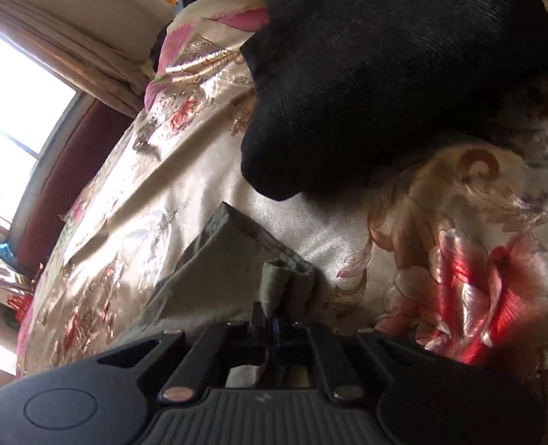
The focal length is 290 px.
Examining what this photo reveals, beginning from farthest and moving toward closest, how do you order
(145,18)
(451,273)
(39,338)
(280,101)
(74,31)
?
(145,18) → (74,31) → (39,338) → (280,101) → (451,273)

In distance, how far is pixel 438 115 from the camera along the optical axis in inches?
4.36

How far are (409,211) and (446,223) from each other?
1.9 cm

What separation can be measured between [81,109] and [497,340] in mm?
2473

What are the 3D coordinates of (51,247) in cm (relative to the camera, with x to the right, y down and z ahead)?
(-178.1, 17.0, 181.5)

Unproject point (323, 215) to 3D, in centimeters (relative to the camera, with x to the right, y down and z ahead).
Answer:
(2.8, -0.4, 16.1)

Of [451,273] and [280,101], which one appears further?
[280,101]

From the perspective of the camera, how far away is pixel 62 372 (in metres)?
0.048

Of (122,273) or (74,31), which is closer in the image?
(122,273)

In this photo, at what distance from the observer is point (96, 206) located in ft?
2.267

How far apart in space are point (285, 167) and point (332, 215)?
37 mm

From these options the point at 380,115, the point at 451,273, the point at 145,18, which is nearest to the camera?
the point at 451,273

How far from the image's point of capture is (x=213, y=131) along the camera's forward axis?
0.337 meters

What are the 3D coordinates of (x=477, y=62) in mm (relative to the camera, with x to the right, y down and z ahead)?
(87, -70, 86)

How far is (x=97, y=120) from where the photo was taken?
1.743m

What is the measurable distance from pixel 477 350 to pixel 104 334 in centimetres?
36.4

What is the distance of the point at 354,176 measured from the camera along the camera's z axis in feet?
0.510

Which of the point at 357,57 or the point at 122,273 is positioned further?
the point at 122,273

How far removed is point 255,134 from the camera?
0.154 meters

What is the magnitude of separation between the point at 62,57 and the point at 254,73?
7.192ft

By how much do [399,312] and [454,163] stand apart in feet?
0.231

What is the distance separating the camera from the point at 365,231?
0.433 ft

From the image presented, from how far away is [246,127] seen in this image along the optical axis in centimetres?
28.9
